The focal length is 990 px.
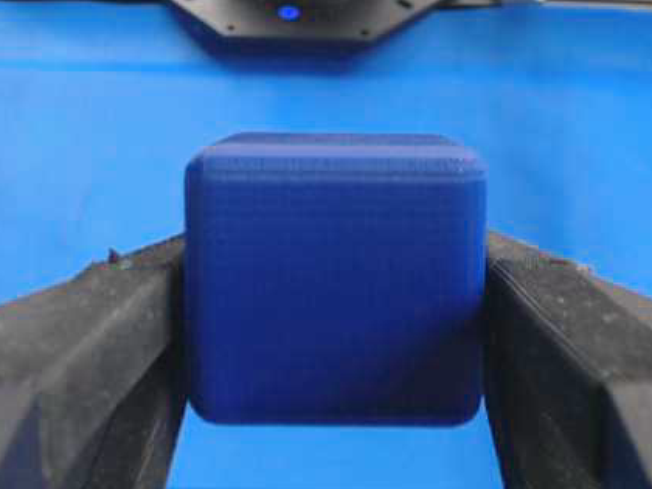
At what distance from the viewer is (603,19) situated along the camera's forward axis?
1.934 feet

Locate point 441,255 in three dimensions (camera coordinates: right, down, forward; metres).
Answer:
(0.017, 0.002, 0.146)

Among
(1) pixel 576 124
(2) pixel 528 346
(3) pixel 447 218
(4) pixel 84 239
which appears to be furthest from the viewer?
(1) pixel 576 124

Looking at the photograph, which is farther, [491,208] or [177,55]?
[177,55]

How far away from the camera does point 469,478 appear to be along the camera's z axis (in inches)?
16.17

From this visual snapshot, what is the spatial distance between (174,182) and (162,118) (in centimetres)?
4.9

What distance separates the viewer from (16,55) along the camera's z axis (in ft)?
1.88

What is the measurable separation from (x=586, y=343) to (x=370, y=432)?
1.070 ft

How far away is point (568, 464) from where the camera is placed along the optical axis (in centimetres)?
12.3

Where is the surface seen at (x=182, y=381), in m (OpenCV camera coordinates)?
(-0.022, 0.021, 0.154)

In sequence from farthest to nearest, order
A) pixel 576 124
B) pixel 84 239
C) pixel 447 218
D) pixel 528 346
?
pixel 576 124 > pixel 84 239 > pixel 447 218 > pixel 528 346

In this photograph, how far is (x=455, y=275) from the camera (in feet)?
0.48

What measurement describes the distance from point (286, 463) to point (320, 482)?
1.6 centimetres

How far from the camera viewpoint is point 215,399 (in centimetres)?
14.8

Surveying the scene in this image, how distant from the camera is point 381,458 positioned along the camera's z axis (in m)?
0.41

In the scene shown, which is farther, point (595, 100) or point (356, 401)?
point (595, 100)

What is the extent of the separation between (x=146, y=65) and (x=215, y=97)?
0.156 ft

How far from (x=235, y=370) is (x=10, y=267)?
1.157ft

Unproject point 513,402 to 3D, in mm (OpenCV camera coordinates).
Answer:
(26, 22, 139)

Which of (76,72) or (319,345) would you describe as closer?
(319,345)

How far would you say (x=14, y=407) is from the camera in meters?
0.09

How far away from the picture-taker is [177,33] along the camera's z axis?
582 millimetres

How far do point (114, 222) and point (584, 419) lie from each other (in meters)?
0.41
